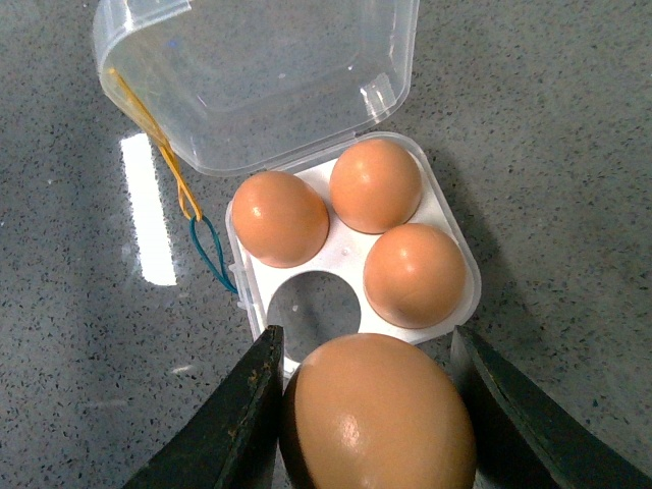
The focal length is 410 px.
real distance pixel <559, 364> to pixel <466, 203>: 89 mm
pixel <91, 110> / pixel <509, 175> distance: 282 mm
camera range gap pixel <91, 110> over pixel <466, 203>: 71 mm
